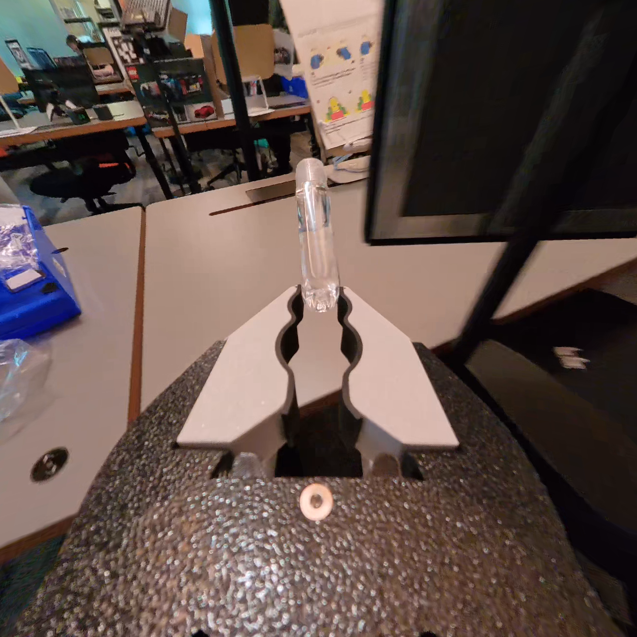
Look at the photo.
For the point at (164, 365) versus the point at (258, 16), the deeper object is the point at (258, 16).
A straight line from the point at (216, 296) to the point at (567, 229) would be 18 inches long.
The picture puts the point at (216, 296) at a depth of 18 inches.
